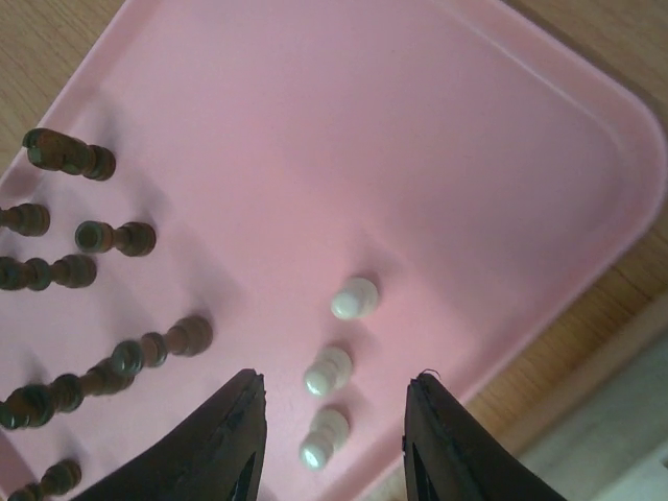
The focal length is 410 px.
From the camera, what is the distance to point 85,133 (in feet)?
0.66

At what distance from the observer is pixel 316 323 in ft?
0.56

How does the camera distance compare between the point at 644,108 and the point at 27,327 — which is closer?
the point at 644,108

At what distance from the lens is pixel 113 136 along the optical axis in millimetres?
197

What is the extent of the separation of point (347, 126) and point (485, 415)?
0.13 meters

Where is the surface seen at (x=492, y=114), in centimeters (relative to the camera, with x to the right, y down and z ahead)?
(6.0, -5.1, 15.4)

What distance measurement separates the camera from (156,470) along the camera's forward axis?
0.05 m

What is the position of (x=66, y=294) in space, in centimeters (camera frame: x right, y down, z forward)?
(-13.4, 2.2, 20.3)

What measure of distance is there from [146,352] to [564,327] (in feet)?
0.50

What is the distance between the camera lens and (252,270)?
0.18 meters

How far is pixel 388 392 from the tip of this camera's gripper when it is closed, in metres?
0.07

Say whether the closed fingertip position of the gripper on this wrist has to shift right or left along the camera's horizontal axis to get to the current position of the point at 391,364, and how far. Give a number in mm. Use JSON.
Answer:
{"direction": "right", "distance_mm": 22}

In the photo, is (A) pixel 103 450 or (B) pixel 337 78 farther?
(A) pixel 103 450

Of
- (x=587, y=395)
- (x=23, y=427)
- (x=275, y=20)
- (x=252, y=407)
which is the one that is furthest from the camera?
(x=275, y=20)

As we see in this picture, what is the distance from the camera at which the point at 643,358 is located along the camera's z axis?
12.3 cm

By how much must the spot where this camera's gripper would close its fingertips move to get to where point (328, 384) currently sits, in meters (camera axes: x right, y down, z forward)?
(-0.003, 0.014, 0.048)

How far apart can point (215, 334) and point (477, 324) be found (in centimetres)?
11.1

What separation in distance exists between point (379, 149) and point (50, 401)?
6.37 inches

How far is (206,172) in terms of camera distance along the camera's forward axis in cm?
18.4

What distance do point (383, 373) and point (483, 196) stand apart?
7.9 centimetres

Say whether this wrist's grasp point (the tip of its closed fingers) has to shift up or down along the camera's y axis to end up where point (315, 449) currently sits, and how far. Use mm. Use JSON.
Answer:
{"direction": "down", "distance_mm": 36}

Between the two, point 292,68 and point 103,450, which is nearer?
point 292,68

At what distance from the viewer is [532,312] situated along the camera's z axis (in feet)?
0.48

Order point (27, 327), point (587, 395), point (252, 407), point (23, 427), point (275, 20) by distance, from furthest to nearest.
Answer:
1. point (27, 327)
2. point (275, 20)
3. point (23, 427)
4. point (587, 395)
5. point (252, 407)

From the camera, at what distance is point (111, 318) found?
19.6 centimetres

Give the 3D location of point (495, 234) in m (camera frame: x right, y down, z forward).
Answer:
(0.060, -0.006, 0.153)

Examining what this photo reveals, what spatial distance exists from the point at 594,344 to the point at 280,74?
0.537 feet
